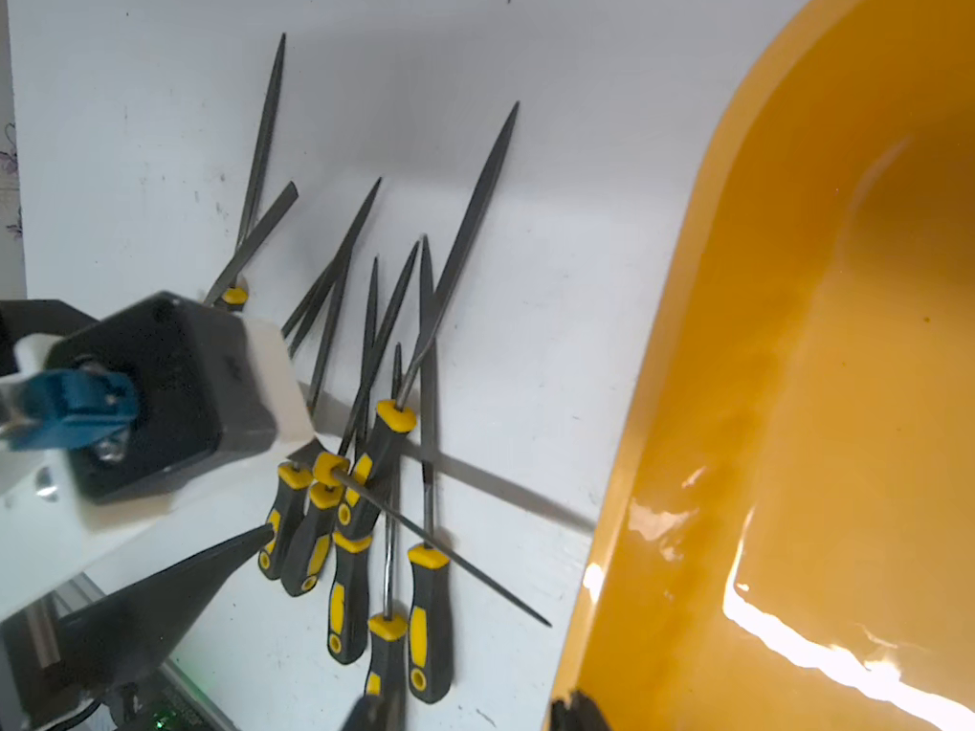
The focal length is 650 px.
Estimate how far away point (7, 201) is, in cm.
56.4
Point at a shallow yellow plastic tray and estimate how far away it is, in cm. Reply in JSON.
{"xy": [969, 641], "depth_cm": 15.6}
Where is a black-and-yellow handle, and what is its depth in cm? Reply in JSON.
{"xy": [433, 641], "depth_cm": 26.1}
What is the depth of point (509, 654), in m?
0.249
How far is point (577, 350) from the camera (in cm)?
21.4
